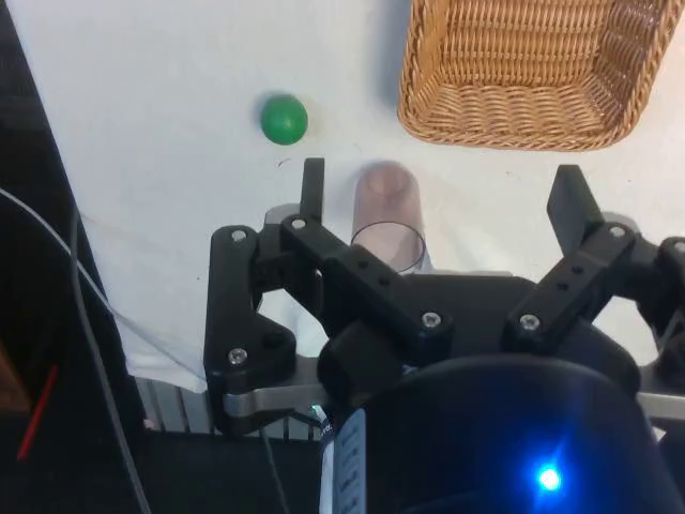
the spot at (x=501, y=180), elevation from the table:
0.0 centimetres
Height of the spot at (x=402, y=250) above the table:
7.5 centimetres
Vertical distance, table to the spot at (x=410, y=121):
6.1 centimetres
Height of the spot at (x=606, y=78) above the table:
2.5 centimetres
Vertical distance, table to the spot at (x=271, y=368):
44.3 centimetres
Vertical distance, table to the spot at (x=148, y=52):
0.0 centimetres
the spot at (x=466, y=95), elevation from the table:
1.9 centimetres
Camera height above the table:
52.2 centimetres
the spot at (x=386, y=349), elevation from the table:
44.1 centimetres
